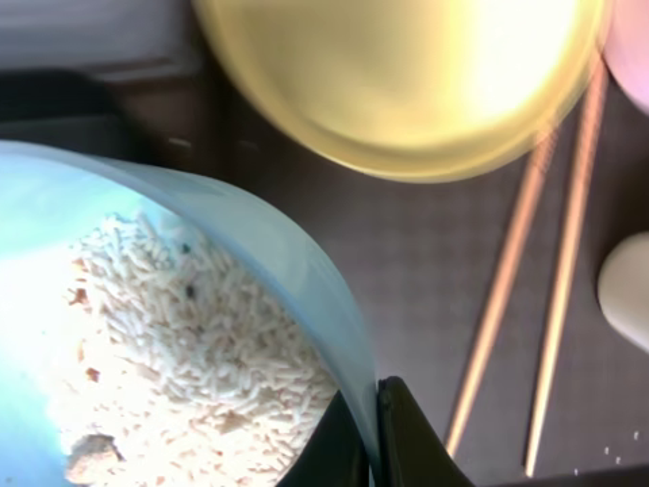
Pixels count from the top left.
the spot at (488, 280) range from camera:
23.1 cm
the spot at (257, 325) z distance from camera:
12.9 cm
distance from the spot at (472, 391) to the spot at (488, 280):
6.3 cm
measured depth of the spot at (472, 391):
23.8 cm
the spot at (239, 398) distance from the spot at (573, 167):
20.1 cm
